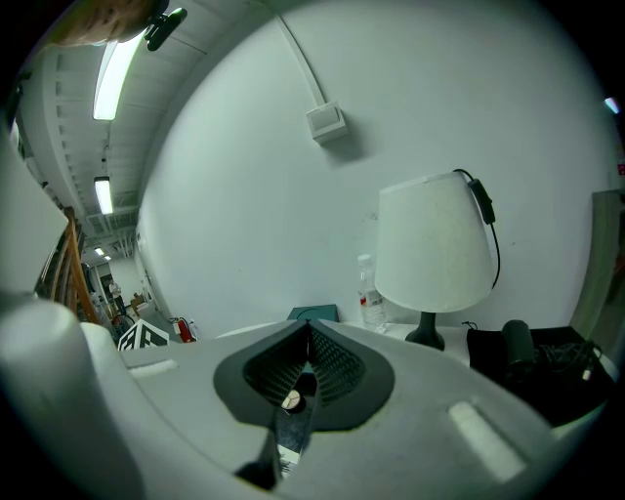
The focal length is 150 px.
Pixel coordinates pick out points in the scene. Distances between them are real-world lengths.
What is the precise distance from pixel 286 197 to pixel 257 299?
44.8cm

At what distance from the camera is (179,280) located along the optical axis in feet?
3.54

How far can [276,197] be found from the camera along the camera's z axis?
44.7 centimetres

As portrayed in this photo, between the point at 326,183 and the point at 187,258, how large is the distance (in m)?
1.04

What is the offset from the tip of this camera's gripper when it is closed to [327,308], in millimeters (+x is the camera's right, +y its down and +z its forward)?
(59, 141, 339)

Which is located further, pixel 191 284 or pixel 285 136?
pixel 191 284

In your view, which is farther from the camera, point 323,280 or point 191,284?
point 191,284

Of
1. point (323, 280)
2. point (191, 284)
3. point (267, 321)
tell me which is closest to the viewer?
point (323, 280)

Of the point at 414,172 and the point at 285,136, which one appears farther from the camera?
the point at 285,136

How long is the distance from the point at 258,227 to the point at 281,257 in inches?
5.47

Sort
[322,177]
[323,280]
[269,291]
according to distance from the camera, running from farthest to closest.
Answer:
[269,291], [323,280], [322,177]

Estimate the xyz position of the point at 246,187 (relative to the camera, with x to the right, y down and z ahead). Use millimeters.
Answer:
(-234, -214, 489)

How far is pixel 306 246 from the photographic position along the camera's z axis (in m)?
0.45

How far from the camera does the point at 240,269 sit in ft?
1.98

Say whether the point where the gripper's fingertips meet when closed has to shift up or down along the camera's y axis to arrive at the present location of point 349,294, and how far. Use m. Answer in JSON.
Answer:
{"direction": "down", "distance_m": 0.090}

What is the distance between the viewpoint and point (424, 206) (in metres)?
0.15

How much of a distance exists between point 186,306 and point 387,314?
5.716 ft

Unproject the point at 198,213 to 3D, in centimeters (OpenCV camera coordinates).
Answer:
(-59.9, -17.9, 66.5)

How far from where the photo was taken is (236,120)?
1.447ft

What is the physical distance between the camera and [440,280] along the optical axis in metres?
0.14

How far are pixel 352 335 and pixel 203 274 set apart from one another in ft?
3.28

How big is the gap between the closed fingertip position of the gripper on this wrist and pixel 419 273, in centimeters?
15.8

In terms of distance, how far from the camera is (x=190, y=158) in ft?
2.02

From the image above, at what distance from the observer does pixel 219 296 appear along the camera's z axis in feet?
2.50

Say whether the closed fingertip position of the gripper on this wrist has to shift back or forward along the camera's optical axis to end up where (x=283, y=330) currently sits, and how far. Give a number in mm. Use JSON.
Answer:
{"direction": "back", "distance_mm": 27}

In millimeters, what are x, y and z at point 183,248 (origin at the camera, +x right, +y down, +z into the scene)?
(-917, 11, 861)

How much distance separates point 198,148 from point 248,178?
458 millimetres
